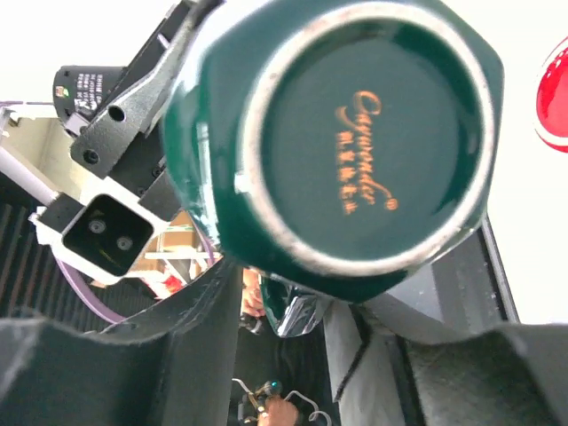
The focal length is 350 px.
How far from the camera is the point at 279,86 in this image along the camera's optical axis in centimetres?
6.6

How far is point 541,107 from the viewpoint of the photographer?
24.5cm

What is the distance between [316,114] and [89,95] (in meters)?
0.235

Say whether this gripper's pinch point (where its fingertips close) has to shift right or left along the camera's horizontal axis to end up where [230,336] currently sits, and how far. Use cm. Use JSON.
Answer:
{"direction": "left", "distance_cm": 1.9}

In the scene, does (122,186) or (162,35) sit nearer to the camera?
(162,35)

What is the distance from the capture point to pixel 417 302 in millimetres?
622

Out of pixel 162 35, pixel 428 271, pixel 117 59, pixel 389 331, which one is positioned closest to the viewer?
pixel 389 331

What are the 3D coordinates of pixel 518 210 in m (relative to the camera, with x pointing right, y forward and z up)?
(0.258, 0.379, 0.008)

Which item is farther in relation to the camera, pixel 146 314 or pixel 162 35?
pixel 162 35

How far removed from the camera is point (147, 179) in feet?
0.641

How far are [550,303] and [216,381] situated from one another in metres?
0.365

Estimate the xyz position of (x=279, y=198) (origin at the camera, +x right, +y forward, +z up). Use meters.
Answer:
(-0.001, 0.068, 0.004)

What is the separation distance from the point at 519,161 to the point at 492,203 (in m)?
0.063

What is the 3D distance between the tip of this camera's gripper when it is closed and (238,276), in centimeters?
2.0

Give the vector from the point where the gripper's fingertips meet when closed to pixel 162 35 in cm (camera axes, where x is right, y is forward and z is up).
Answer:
(-6.1, 2.6, 11.1)

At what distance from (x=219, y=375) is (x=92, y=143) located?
135mm

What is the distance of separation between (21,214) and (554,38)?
2.592 meters

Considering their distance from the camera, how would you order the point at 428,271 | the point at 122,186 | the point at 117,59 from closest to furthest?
the point at 122,186
the point at 428,271
the point at 117,59

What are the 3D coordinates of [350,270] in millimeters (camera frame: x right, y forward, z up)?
(14, 76, -12)

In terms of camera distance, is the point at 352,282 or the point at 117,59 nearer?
the point at 352,282

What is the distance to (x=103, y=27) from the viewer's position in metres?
0.603

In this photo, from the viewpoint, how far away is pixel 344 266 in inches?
2.94

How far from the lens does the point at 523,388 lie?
3.3 centimetres

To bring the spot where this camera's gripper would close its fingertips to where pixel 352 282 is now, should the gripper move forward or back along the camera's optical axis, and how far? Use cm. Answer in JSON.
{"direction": "back", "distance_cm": 7.0}

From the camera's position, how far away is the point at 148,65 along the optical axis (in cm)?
17.7

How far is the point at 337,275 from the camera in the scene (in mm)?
75

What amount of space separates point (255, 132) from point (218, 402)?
0.288 ft
